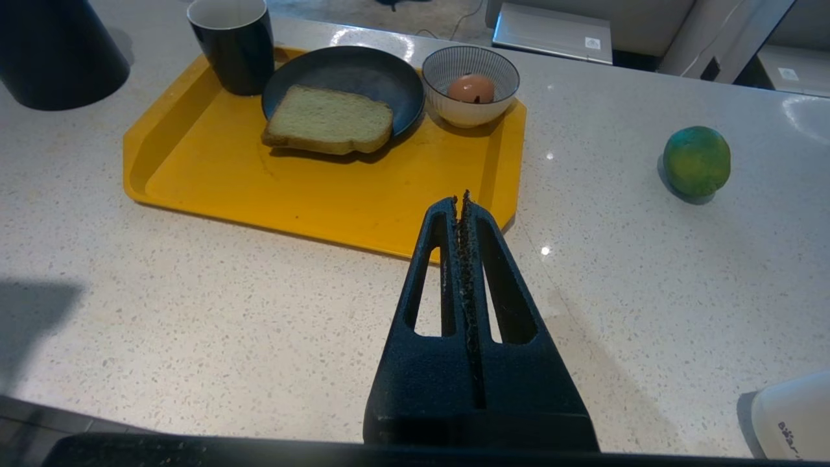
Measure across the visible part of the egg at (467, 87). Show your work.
True size ≈ 5.5 cm
Edge pixels: (449, 87), (494, 89)
Size in the image = √((494 − 449)² + (89 − 87)²) = 45 px
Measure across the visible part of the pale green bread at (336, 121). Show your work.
True size ≈ 13.5 cm
Edge pixels: (274, 114), (391, 129)
Size in the image = √((391 − 274)² + (129 − 114)²) = 118 px
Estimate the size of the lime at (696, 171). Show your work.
True size ≈ 7.6 cm
Edge pixels: (696, 126), (696, 196)
Size in the image = 196 − 126 = 70 px
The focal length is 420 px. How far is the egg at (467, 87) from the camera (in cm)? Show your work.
Depth = focal length × true size ÷ size in the image = 420 × 5.5 ÷ 45 = 51.3 cm
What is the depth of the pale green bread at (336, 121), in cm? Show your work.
Depth = focal length × true size ÷ size in the image = 420 × 13.5 ÷ 118 = 48.1 cm
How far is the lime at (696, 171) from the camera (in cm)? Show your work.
Depth = focal length × true size ÷ size in the image = 420 × 7.6 ÷ 70 = 45.6 cm
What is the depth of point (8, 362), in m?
0.336
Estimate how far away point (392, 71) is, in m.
0.551
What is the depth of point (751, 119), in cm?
55.6
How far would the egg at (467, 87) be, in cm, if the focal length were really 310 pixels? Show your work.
Depth = focal length × true size ÷ size in the image = 310 × 5.5 ÷ 45 = 37.9 cm
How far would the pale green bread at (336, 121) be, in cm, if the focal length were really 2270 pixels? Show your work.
Depth = focal length × true size ÷ size in the image = 2270 × 13.5 ÷ 118 = 259.7 cm
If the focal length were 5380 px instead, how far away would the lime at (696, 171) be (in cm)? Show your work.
Depth = focal length × true size ÷ size in the image = 5380 × 7.6 ÷ 70 = 584.1 cm
